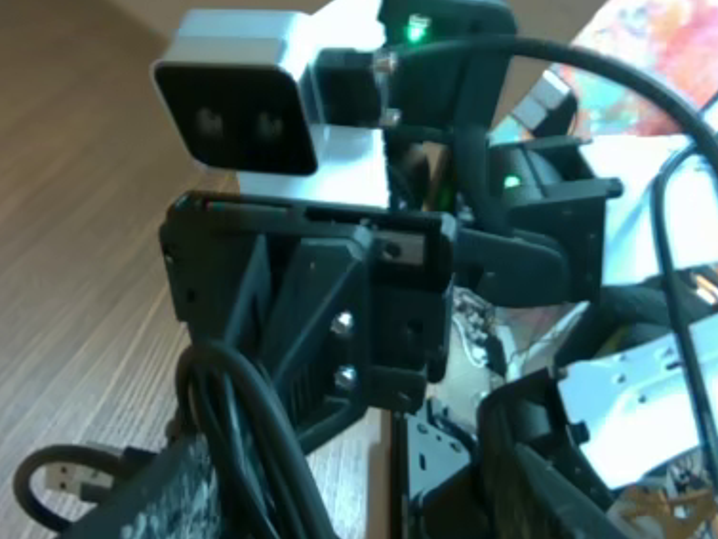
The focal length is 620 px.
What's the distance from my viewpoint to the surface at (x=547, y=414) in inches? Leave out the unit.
14.6

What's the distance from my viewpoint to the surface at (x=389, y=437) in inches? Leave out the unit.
20.8

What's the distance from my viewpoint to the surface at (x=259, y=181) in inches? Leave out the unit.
7.9

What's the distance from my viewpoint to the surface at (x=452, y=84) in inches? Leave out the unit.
9.6

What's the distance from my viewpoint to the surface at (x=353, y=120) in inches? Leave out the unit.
7.0

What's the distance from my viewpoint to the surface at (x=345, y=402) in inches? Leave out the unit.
7.9

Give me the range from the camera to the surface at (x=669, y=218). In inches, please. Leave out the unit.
10.7

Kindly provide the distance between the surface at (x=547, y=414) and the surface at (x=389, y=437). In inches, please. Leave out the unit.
7.3

